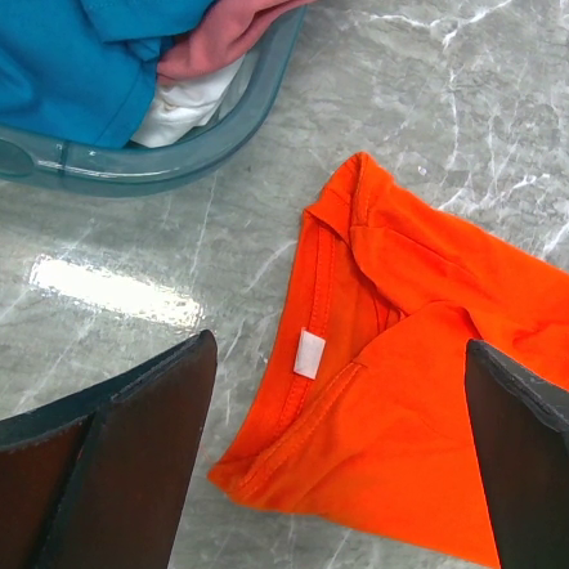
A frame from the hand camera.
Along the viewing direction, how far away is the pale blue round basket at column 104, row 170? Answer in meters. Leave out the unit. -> 0.211
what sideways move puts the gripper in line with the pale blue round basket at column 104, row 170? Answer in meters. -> 0.103 left
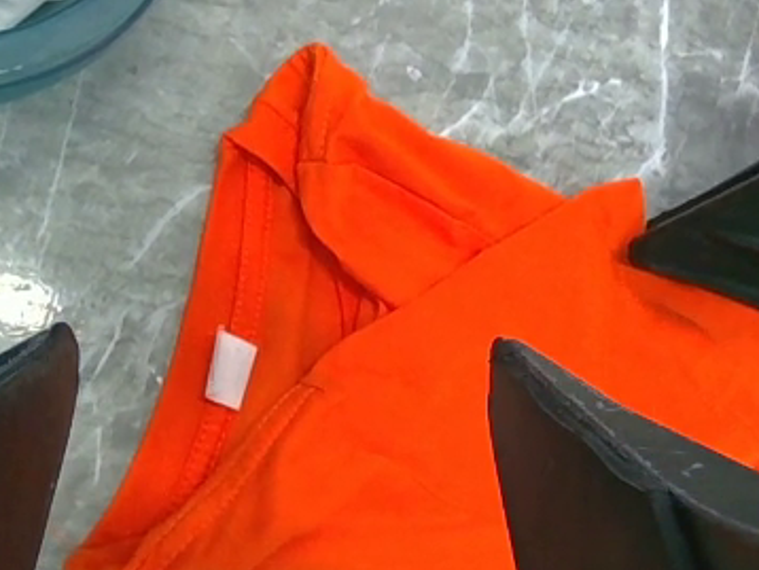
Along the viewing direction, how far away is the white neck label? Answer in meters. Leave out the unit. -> 0.317
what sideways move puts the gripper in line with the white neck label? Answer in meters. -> 0.025 left
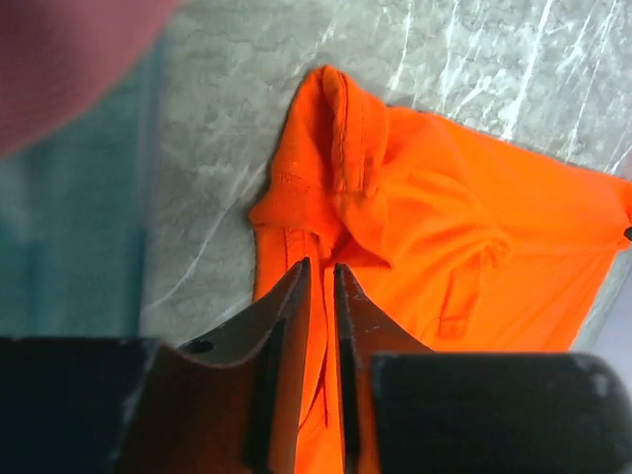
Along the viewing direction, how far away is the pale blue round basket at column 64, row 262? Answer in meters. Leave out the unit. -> 0.133
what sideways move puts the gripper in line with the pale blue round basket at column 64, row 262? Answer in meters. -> 0.083 left
